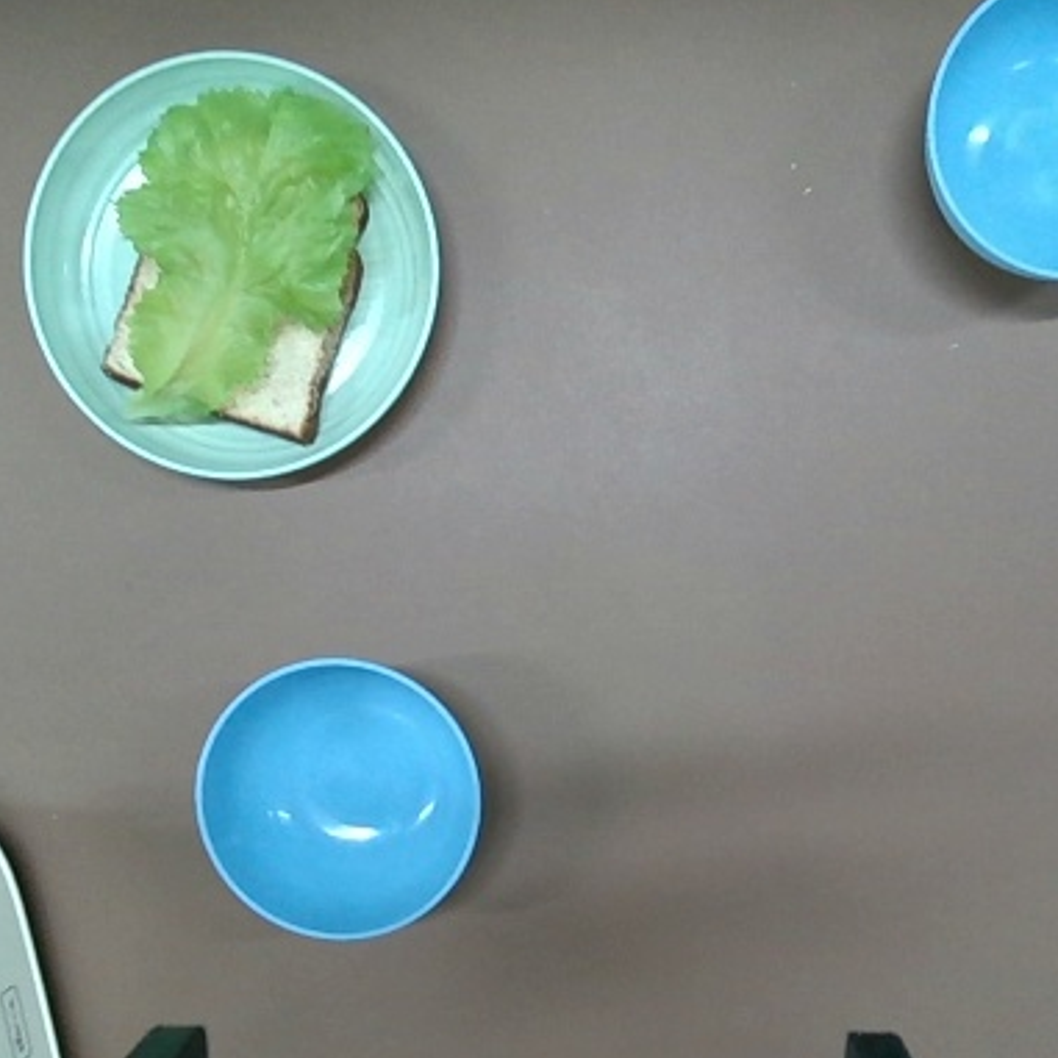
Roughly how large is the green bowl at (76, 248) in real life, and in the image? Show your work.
Actual size ≈ 20.2 cm
Edges: (231, 54), (231, 479)
Apparent size = 479 − 54 = 425 px
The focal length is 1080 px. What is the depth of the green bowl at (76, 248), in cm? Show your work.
Depth = focal length × actual size / apparent size = 1080 × 20.2 / 425 = 51.3 cm
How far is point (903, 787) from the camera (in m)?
0.552
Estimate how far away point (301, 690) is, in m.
0.517
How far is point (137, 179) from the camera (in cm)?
52.6
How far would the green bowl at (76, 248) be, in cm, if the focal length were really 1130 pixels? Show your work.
Depth = focal length × actual size / apparent size = 1130 × 20.2 / 425 = 53.7 cm
